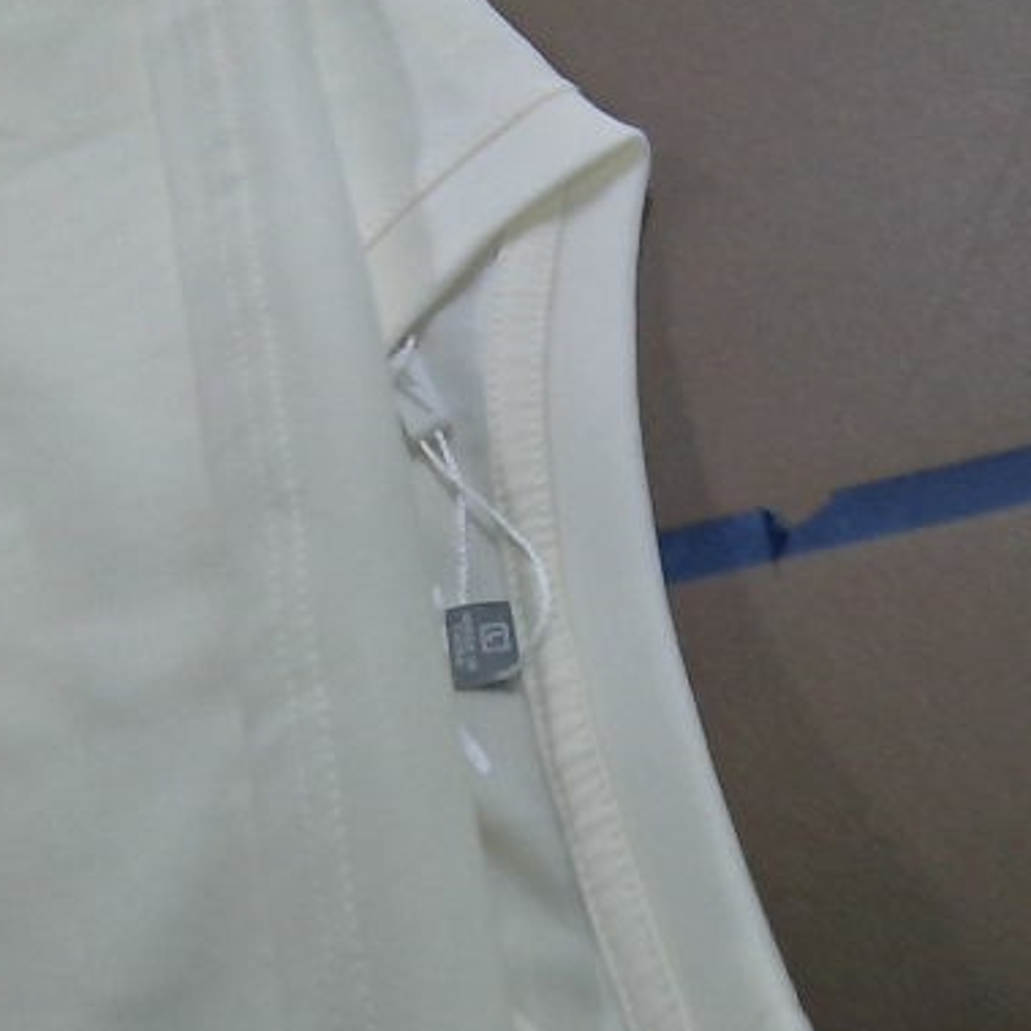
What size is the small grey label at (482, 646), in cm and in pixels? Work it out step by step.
Physical size ≈ 1.4 cm
Opposite edges: (482, 602), (482, 689)
Size in the image = 689 - 602 = 87 px
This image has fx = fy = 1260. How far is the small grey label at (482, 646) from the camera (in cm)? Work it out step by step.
Depth = focal length × physical size / size in the image = 1260 × 1.4 / 87 = 20.3 cm
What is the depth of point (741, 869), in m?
0.186
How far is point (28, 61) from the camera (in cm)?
26.5
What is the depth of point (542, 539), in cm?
20.8
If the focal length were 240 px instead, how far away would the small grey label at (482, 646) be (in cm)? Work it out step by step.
Depth = focal length × physical size / size in the image = 240 × 1.4 / 87 = 3.9 cm
